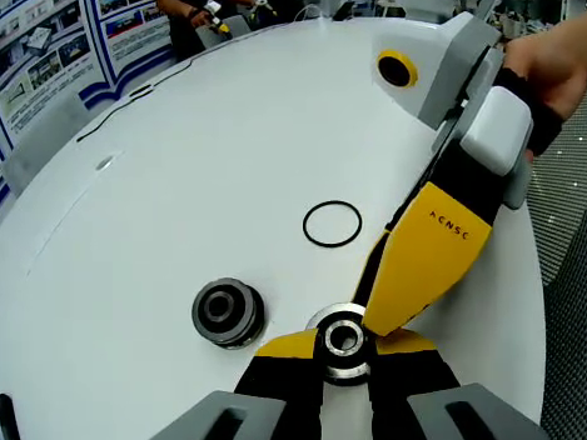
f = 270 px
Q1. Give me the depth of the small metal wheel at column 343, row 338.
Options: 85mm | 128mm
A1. 128mm

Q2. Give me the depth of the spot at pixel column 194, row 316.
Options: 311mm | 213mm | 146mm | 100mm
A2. 146mm

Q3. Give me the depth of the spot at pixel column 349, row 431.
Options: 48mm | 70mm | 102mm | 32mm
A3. 102mm

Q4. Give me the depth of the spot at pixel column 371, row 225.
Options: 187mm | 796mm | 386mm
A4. 187mm

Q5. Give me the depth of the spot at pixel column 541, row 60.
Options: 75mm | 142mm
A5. 75mm

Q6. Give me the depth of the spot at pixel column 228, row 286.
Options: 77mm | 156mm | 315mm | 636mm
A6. 156mm

